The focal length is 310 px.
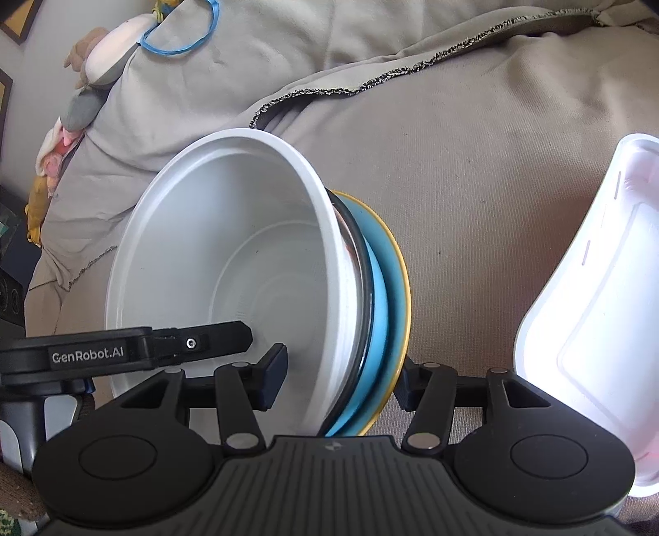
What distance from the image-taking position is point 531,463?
0.042 metres

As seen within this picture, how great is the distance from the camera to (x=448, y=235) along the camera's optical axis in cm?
18.3

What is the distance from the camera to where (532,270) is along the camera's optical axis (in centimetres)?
14.4

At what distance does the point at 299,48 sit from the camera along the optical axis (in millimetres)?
355

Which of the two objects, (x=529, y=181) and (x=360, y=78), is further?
(x=360, y=78)

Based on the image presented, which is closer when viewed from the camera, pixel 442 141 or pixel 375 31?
pixel 442 141

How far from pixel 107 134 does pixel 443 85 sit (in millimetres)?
652

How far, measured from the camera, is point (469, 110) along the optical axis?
0.219 metres

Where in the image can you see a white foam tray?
(598, 309)

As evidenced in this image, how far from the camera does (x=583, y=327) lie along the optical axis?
11.6 cm

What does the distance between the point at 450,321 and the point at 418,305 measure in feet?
0.074

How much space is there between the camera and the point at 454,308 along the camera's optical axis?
163 millimetres

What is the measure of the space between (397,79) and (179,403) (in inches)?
14.47

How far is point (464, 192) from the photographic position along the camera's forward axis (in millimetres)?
189

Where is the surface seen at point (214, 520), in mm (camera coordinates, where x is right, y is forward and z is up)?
(-18, 34, -37)

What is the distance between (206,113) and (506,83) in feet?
1.571

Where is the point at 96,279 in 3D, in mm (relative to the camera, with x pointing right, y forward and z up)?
(-637, 644, -3)

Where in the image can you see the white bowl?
(230, 254)

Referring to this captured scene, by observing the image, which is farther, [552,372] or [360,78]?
[360,78]
